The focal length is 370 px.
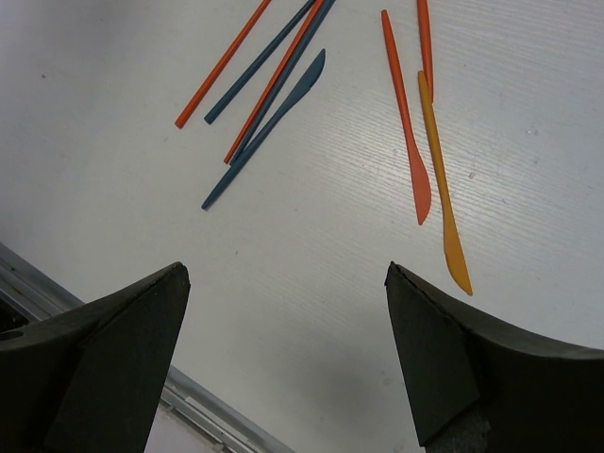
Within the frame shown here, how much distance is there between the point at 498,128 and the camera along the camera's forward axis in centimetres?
29.3

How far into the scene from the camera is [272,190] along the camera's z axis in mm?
348

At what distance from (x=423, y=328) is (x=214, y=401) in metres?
0.310

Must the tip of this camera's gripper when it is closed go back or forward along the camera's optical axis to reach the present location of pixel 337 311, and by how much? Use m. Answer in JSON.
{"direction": "forward", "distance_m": 0.175}

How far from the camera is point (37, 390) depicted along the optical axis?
65mm

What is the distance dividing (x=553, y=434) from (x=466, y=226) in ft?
0.853

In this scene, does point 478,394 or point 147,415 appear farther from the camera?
point 147,415

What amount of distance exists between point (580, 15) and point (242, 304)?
1.196 feet

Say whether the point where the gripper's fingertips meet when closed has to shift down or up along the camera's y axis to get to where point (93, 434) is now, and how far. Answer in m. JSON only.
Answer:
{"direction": "down", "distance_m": 0.030}

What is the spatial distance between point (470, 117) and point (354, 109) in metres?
0.097

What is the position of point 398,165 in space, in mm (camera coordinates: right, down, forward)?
(82, -57, 315)

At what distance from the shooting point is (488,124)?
0.296 metres

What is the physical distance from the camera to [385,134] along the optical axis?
31.9 centimetres

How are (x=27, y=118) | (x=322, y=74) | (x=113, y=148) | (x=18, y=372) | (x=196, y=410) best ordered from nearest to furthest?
(x=18, y=372)
(x=322, y=74)
(x=196, y=410)
(x=113, y=148)
(x=27, y=118)

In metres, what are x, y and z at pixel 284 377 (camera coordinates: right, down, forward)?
(-0.016, 0.133, 0.336)

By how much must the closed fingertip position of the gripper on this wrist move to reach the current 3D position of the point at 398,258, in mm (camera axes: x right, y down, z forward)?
(88, 5, 162)

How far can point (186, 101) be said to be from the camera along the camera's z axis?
38.0 centimetres

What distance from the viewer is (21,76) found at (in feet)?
1.486

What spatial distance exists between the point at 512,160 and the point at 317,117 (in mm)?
167

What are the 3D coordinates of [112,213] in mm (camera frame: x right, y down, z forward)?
(-207, -20, 402)

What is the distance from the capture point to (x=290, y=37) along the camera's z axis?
0.350 meters

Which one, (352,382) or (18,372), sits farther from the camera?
(352,382)

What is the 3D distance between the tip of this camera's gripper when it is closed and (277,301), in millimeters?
198

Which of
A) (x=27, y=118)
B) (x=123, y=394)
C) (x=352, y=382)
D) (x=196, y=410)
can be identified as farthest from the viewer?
(x=27, y=118)

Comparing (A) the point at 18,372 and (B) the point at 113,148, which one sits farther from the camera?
(B) the point at 113,148

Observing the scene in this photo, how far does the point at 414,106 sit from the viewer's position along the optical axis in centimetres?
31.3

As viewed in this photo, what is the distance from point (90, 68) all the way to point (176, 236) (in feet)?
0.754
